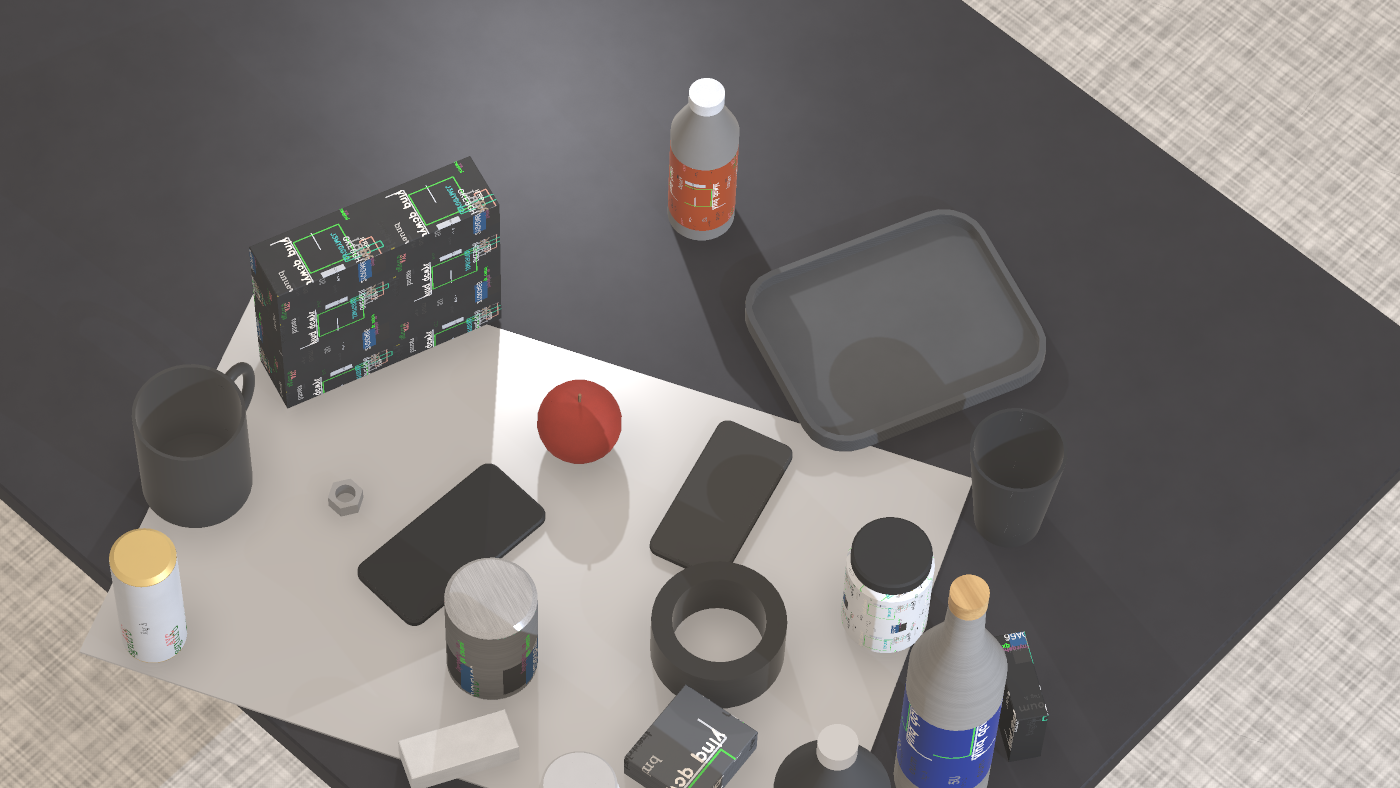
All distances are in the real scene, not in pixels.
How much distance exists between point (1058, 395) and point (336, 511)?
61.6 centimetres

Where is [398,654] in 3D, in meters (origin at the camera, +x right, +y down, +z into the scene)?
(-0.244, 0.211, 3.767)

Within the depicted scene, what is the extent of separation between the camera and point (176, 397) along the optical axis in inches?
150.09

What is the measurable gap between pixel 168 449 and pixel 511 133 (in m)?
0.43

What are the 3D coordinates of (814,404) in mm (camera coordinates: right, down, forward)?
(96, 9, 3899)

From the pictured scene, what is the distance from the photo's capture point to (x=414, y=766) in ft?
12.10

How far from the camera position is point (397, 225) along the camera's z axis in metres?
3.78

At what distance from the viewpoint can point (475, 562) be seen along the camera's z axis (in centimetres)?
368.7

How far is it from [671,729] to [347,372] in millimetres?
434

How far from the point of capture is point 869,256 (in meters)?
3.98

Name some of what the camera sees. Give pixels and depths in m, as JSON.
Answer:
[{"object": "phone", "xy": [721, 497], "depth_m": 3.843}, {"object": "box", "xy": [691, 745], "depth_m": 3.697}]

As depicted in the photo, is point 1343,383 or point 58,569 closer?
point 1343,383

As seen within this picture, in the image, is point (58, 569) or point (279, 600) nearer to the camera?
point (279, 600)

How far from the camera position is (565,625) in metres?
3.79

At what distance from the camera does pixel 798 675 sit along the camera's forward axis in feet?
12.36

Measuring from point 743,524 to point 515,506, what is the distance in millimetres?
189

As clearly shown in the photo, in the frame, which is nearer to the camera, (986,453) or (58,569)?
(986,453)

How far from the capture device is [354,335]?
3.84m
